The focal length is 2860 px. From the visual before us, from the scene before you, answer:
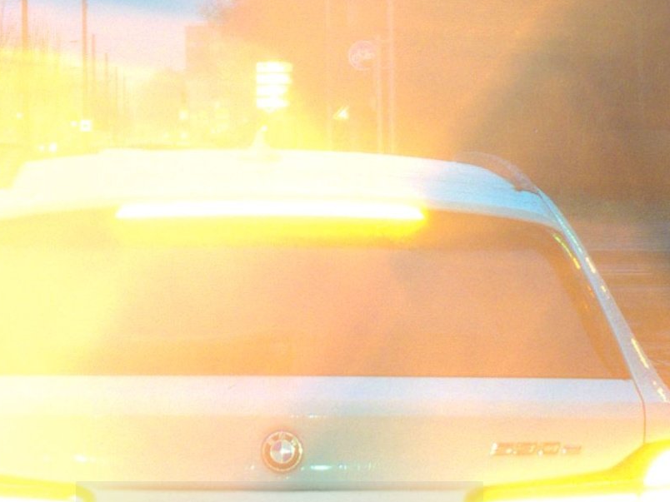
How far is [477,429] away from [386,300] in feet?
0.88

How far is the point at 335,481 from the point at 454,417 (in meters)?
0.23

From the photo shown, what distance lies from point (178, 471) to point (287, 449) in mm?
189

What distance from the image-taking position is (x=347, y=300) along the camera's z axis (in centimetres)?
496

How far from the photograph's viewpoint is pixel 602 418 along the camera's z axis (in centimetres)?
499

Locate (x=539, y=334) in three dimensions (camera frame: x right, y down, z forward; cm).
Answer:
(35, 14, 496)

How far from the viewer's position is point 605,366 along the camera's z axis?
197 inches

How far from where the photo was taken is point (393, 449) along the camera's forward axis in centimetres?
492

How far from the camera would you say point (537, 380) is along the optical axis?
4.98 metres

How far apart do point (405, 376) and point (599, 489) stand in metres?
0.39

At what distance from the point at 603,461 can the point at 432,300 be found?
1.32 feet

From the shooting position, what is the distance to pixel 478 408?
16.3 feet

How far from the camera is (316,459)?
4.91 meters

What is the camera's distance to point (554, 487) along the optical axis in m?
4.94

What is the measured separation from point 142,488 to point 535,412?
0.69 metres

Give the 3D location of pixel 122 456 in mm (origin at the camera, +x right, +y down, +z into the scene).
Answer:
(-365, 351, 4905)

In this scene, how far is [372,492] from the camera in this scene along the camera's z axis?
4926 mm

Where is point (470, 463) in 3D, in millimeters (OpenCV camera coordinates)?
(232, 364, 4950)
